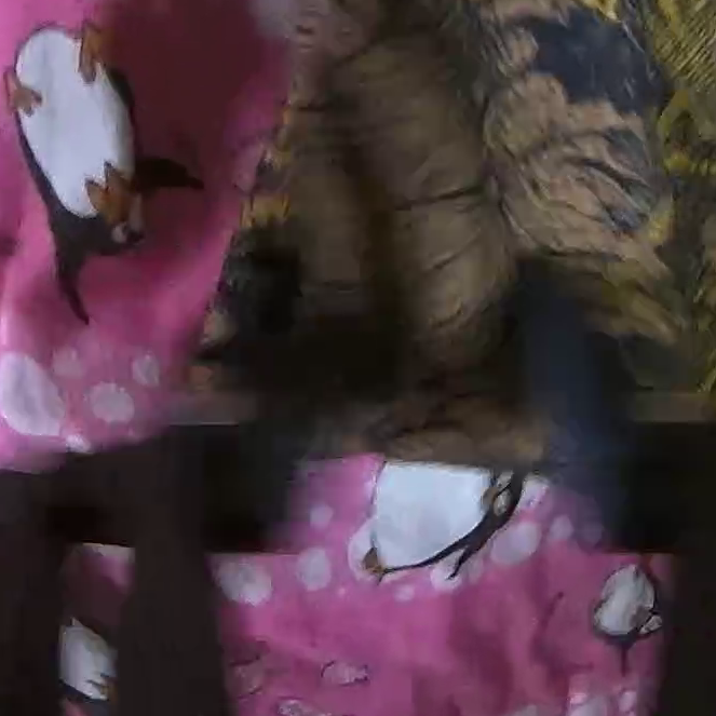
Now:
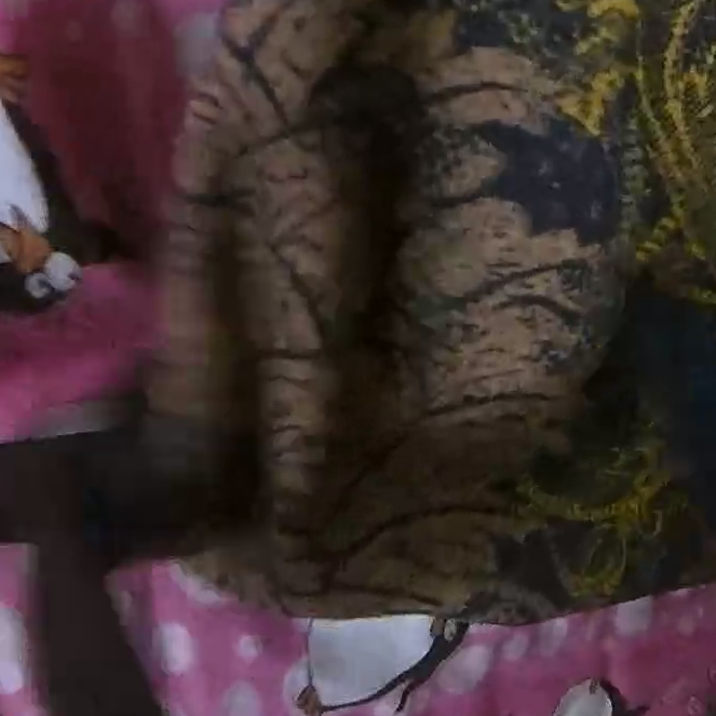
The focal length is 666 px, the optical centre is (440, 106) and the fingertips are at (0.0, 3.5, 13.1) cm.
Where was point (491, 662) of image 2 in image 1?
[540, 539]
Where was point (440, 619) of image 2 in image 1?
[491, 489]
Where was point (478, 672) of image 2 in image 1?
[528, 547]
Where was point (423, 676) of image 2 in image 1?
[476, 546]
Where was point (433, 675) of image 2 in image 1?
[485, 546]
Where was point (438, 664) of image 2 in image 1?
[490, 536]
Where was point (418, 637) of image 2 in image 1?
[472, 506]
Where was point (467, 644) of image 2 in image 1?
[516, 519]
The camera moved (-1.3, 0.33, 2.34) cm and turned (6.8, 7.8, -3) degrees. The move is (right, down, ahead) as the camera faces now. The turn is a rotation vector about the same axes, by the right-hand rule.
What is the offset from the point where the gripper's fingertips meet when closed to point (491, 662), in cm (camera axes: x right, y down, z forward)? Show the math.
In image 1: (540, 539)
Lens distortion: large, but it has little effect on this depth
Without the rotation = (540, 539) rotated by (-6.8, -7.8, 3) degrees = (427, 659)
Shift in x = 427 − 491 = -64 px
Pixels from centre = 427 − 440 = -13 px
Depth = (focal length × move right − pixels from centre × move ahead) / shift = (666 × (-1.3) − (-13) × 2.34) / (-64) = (-865.8 − (-30.42)) / (-64) = -835.38 / (-64) = 13.1 cm
Right of the camera ≈ 1.4 cm
Down from the camera ≈ 14.9 cm
From the fingertips = (right, down, depth) − fingertips = (1.4, 14.9, 13.1) − (0.0, 3.5, 13.1) = (1.4, 11.4, 0.0) cm
Between the fingers? no
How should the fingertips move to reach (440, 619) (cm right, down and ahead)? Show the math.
In image 1: (491, 489)
Lens distortion: too large to triangulate
Estimated depth ≈ 11.8 cm
Right of the camera ≈ 0.0 cm
Down from the camera ≈ 11.7 cm
From the fingertips = (right, down, depth) − fingertips = (0.0, 11.7, 11.8) − (0.0, 3.5, 13.1) = (0.0, 8.2, -1.3) cm
Between the fingers? no
